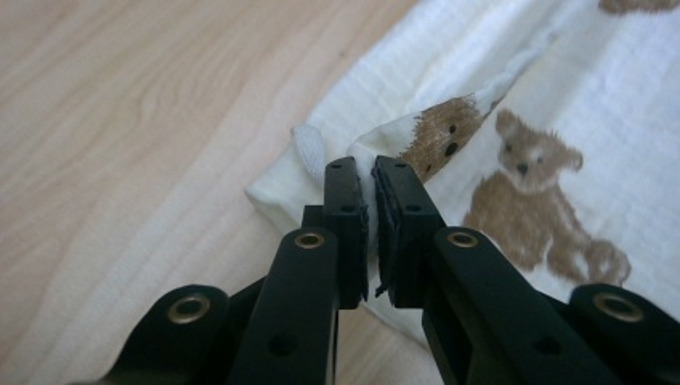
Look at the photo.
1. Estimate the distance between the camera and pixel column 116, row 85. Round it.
16 cm
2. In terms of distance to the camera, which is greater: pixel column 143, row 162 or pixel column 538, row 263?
Pixel column 143, row 162
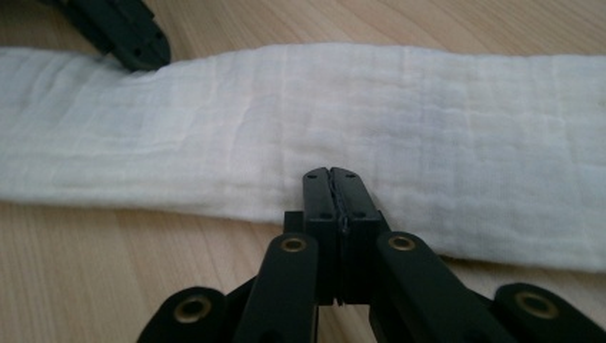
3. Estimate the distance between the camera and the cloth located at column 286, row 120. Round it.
11 cm
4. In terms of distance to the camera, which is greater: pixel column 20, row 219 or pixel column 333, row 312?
Pixel column 20, row 219
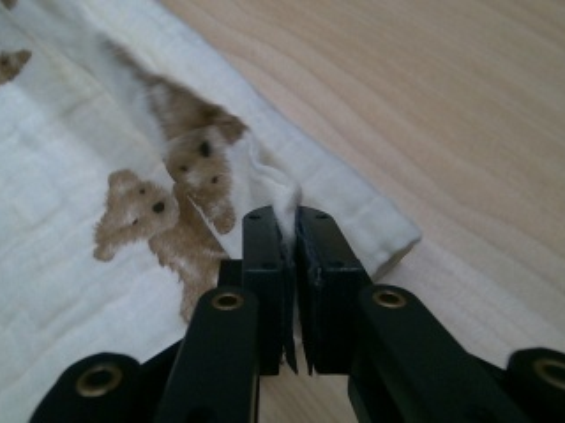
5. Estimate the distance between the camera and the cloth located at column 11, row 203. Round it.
14 cm
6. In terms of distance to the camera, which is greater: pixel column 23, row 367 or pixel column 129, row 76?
Pixel column 129, row 76
